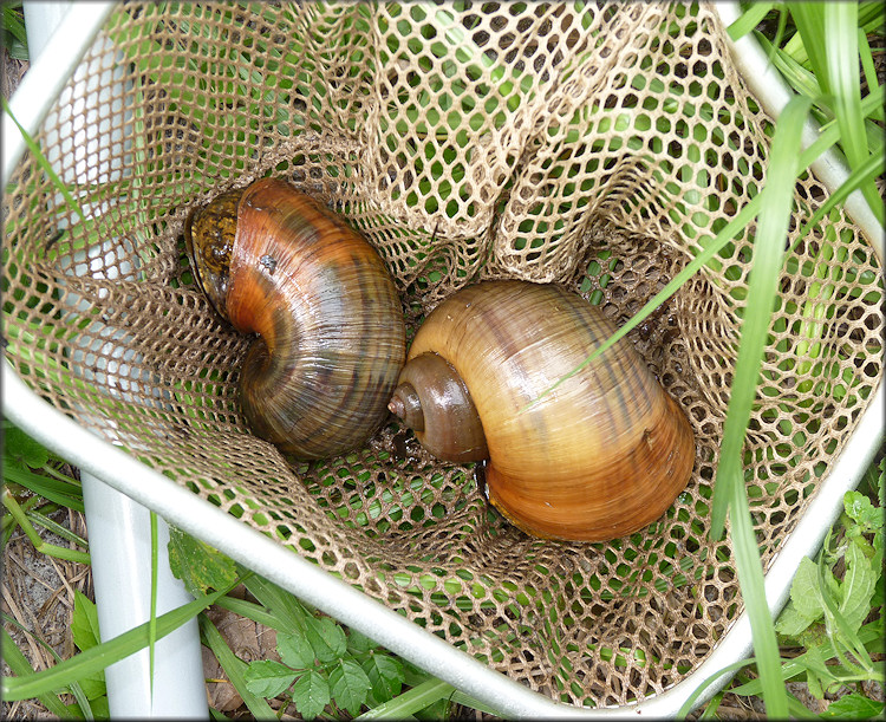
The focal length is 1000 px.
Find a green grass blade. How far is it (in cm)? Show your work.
Location: (757, 301)
Opposite edges: (715, 535), (796, 96)
Size in the image = √((796 - 715)² + (535 - 96)²) = 446 px
Physical size ≈ 9.8 cm
Distance from the camera = focal length · physical size / size in the image = 1000 · 9.8 / 446 = 22.0 cm
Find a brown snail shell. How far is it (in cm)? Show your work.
Location: (559, 435)
Opposite edges: (427, 319), (670, 503)
Size in the image = √((670 - 427)² + (503 - 319)²) = 305 px
Physical size ≈ 7.8 cm
Distance from the camera = focal length · physical size / size in the image = 1000 · 7.8 / 305 = 25.6 cm
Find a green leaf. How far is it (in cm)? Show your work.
Location: (199, 564)
Opposite edges: (169, 541), (229, 586)
Size in the image = √((229 - 169)² + (586 - 541)²) = 75 px
Physical size ≈ 2.0 cm
Distance from the camera = focal length · physical size / size in the image = 1000 · 2.0 / 75 = 26.7 cm
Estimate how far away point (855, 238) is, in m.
0.249
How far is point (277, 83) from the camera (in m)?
0.269
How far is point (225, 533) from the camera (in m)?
0.226
